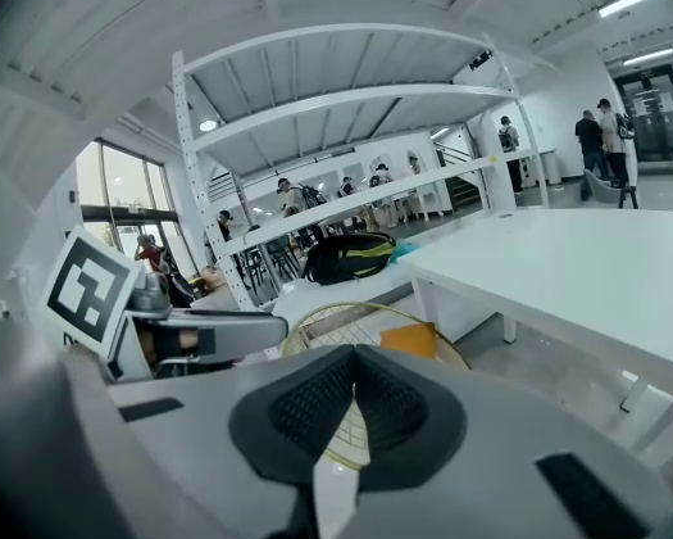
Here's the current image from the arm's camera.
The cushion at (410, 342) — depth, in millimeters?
It's roughly 544 mm from the lens.

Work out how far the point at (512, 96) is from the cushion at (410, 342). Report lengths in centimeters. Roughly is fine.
My estimate is 164 cm.

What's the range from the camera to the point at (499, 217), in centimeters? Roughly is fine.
Roughly 63 cm from the viewpoint.

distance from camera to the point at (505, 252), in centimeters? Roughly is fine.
It's 37 cm away.

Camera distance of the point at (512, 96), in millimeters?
Looks like 676 mm.

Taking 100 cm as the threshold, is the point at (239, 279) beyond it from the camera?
nope

